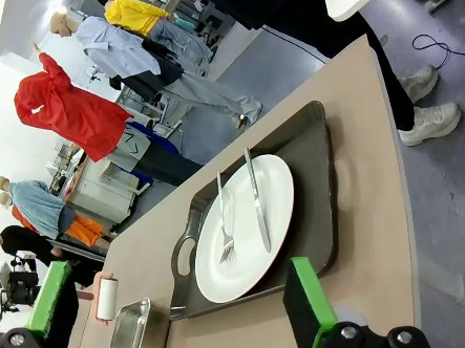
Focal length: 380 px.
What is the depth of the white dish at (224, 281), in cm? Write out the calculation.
Real span ≈ 25.6 cm
Opposite edges: (212, 301), (277, 156)
Span in the image = √((277 - 212)² + (301 - 156)²) = 159 px
Distance from the camera = focal length × real span / span in the image = 380 × 25.6 / 159 = 61.2 cm
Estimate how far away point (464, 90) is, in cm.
122.2
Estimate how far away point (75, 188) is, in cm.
443.7
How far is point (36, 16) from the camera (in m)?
4.40
